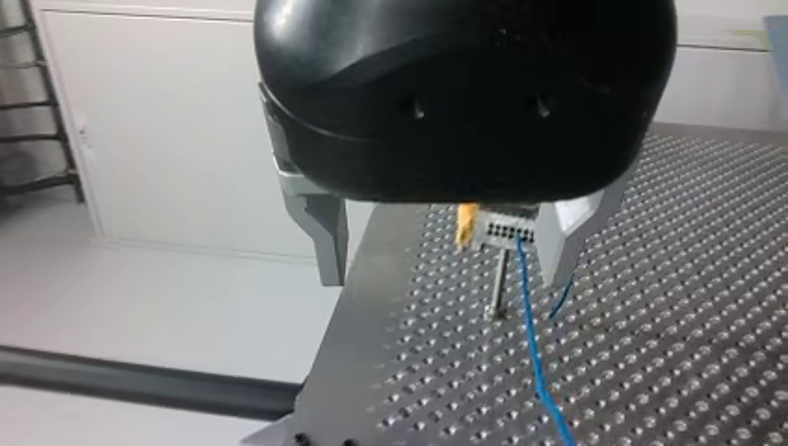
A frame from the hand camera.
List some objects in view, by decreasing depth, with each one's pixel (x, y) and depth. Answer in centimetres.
1. white cabinet: [173, 145]; 159.2 cm
2. metal post: [495, 309]; 46.7 cm

